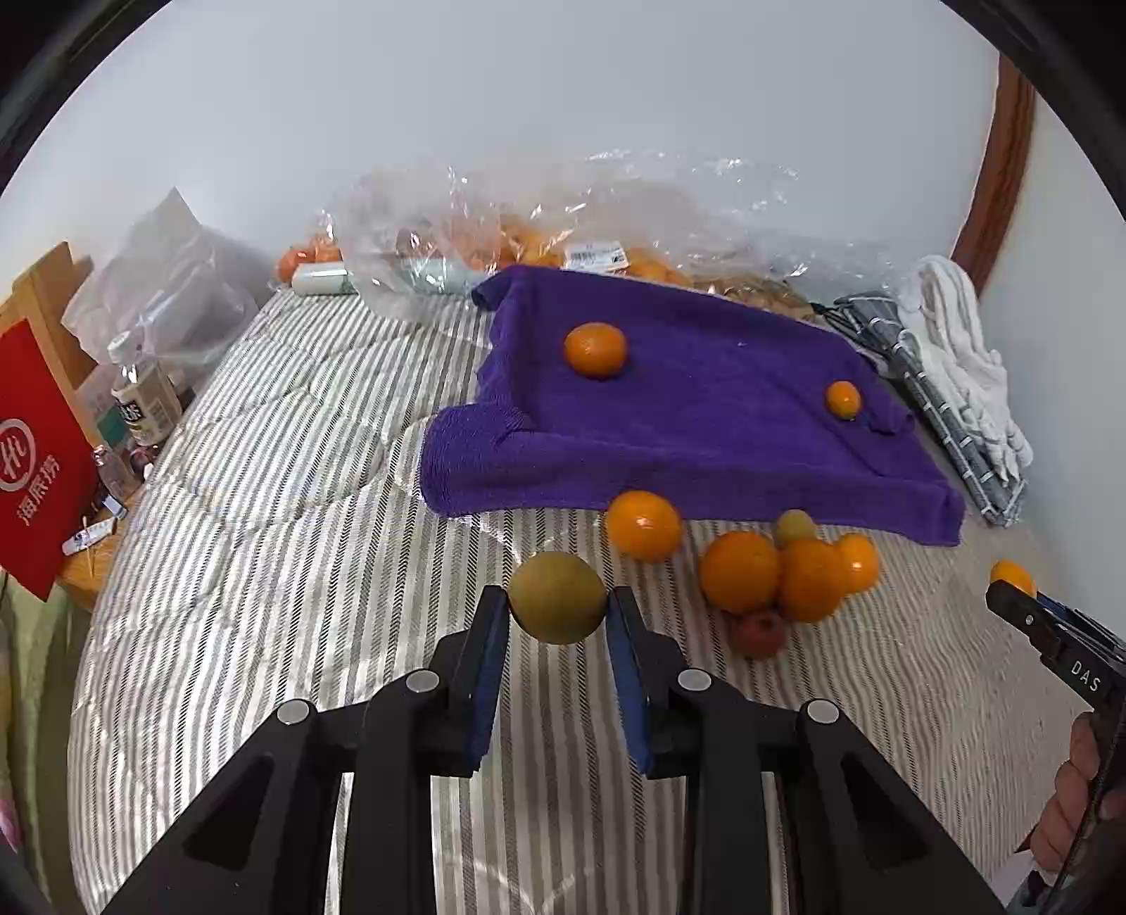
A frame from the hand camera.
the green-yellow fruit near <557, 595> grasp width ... 0.025 m
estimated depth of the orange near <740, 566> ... 0.177 m
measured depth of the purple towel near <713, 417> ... 0.277 m
